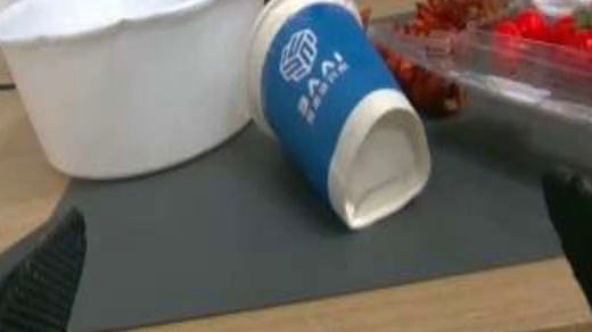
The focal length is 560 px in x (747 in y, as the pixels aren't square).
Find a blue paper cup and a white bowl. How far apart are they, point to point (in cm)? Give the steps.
Blue paper cup: pixel (327, 97), depth ≈ 29.7 cm
White bowl: pixel (125, 54), depth ≈ 34.8 cm
Gap in the image plane ≈ 12.3 cm
Depth gap = 34.8 - 29.7 = 5.1 cm
Total distance = √(gap in the image plane² + depth gap²) = √(12.3² + 5.1²) = 13.3 cm
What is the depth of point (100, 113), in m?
0.366
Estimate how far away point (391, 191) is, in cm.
30.2
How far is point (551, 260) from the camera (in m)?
0.254
